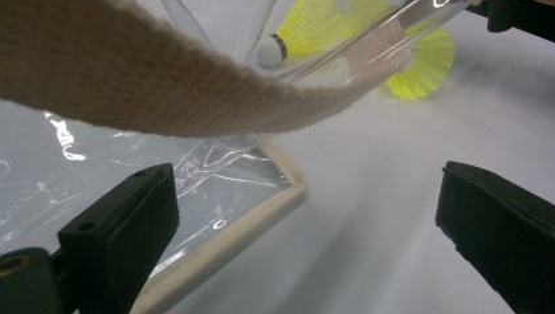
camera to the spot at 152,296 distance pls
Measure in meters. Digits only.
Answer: 0.118
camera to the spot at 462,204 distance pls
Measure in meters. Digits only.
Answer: 0.081
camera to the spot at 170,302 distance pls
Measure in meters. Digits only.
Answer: 0.123
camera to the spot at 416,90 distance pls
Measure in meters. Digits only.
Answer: 0.274
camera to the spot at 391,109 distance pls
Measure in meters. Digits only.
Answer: 0.256
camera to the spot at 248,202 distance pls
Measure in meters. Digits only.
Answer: 0.165
